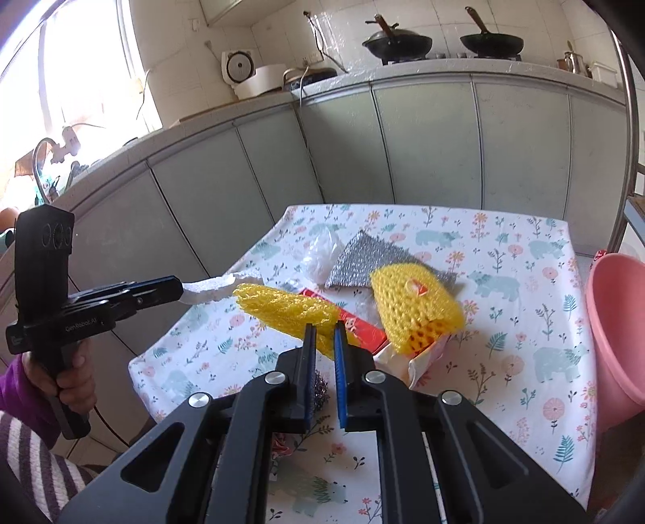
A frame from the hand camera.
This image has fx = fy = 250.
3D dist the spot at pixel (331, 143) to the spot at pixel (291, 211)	69.6 centimetres
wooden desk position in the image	not in view
